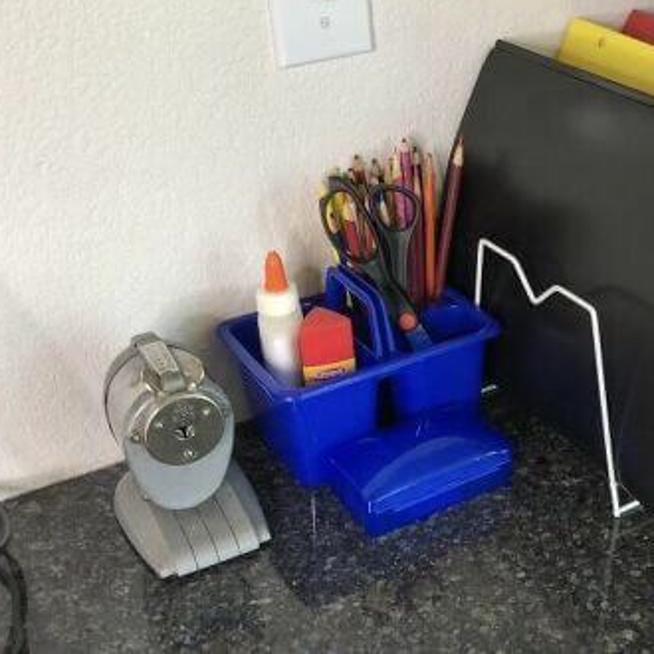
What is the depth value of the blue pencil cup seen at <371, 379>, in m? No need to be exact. 1.16 meters.
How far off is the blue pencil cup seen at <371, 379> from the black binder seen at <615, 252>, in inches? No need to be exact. 7 inches.
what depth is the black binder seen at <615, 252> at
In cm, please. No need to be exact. 116 centimeters.
